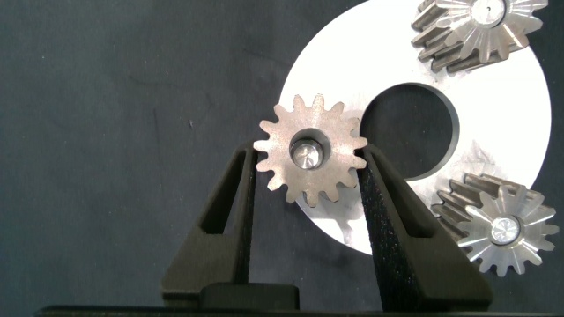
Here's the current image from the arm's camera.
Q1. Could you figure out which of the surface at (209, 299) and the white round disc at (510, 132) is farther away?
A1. the white round disc at (510, 132)

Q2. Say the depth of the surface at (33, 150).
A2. 17.1 cm

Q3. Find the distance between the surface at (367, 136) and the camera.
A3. 15.8 cm

